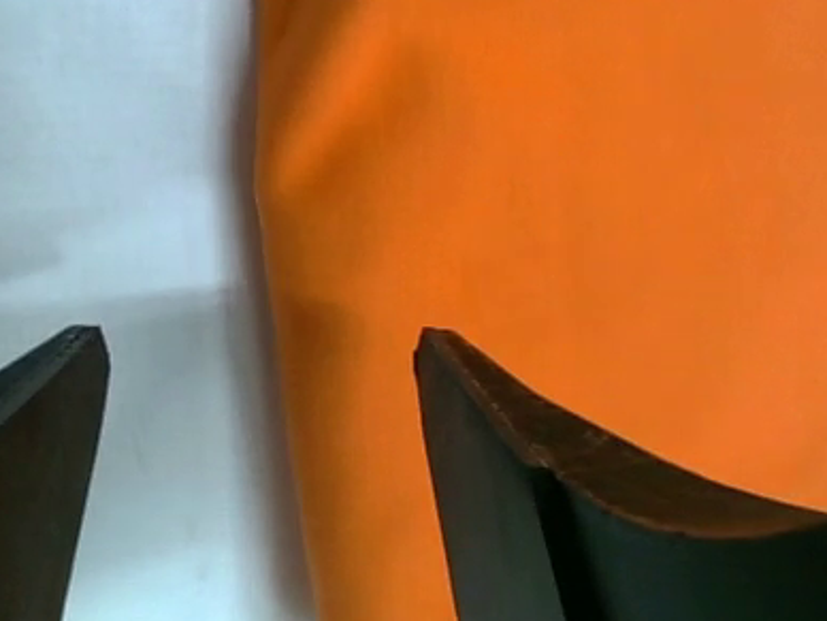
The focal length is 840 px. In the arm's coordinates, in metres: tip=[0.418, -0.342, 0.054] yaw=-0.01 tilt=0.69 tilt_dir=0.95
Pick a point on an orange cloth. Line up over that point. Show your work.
Orange cloth: at (606, 114)
Where the gripper would land: (197, 283)
Offset right in the picture: about 0.086 m
Offset up in the picture: about 0.033 m
Picture right, in the arm's axes = (cos(yaw), sin(yaw)) = (cos(-0.01), sin(-0.01)) = (1.000, -0.010)
Picture up, in the arm's axes = (-sin(yaw), cos(yaw)) = (0.010, 1.000)
Move = offset right * picture right + offset up * picture up = 0.086 * (1.000, -0.010) + 0.033 * (0.010, 1.000) = (0.086, 0.032) m
Target = tip + move = (0.418, -0.342) + (0.086, 0.032) = (0.504, -0.310) m
Distance to move = sqrt(0.086^2 + 0.032^2) = 0.092 m
Lined up before the move (within 0.02 m)? 0.092 >= 0.02, so no
